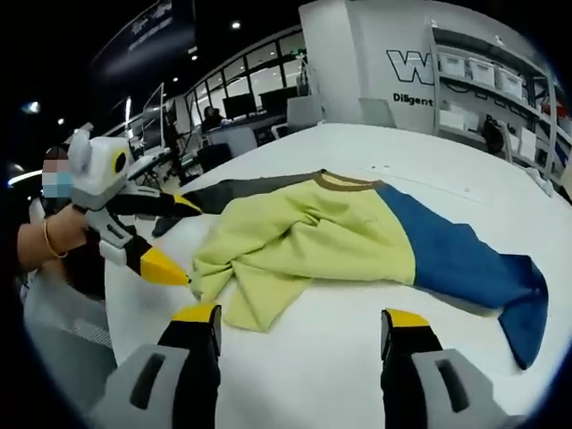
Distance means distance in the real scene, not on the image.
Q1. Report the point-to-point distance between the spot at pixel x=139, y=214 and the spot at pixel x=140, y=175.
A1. 41.4cm.

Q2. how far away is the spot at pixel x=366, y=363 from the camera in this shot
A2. 11.3cm.

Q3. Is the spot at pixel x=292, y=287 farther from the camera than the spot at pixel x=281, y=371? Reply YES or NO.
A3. YES.

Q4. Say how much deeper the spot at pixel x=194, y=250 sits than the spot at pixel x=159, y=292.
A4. 6.3cm.

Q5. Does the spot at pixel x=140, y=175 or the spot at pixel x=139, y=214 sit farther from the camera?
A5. The spot at pixel x=140, y=175.

